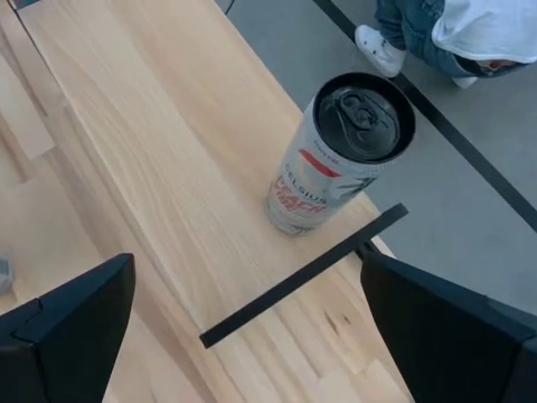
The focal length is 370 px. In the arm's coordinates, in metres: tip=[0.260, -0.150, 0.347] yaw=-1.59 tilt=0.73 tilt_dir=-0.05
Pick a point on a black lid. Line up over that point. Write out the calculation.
Black lid: pixel (364, 115)
Where the gripper would land: (224, 316)
Gap right in the image ≈ 0.068 m
Gap up in the image ≈ 0.090 m
Image right, in the arm's axes = (cos(yaw), sin(yaw)) = (cos(-1.59), sin(-1.59)) = (-0.019, -1.000)
Image up, in the arm's axes = (-sin(yaw), cos(yaw)) = (1.000, -0.019)
Move = gap right × image right + gap up × image up = 0.068 × (-0.019, -1.000) + 0.090 × (1.000, -0.019) = (0.089, -0.070) m
New position = tip + move = (0.260, -0.150) + (0.089, -0.070) = (0.349, -0.220) m
Distance to move = √(0.089² + (-0.070)²) = 0.113 m
Lined up to begin with (within 0.02 m)? 0.113 ≥ 0.02, so no
